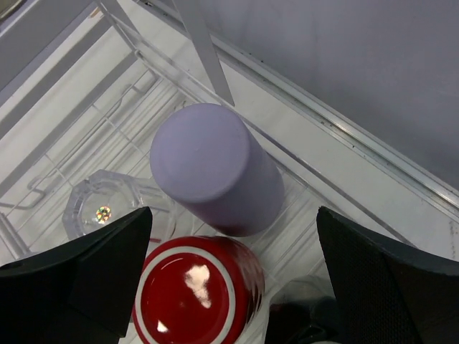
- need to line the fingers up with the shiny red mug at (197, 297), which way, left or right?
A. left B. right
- A.
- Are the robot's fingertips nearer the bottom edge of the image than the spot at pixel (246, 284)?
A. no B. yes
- A.
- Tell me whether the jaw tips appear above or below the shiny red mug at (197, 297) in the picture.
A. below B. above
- B.
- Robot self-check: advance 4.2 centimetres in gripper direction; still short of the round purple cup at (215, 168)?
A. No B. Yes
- A.
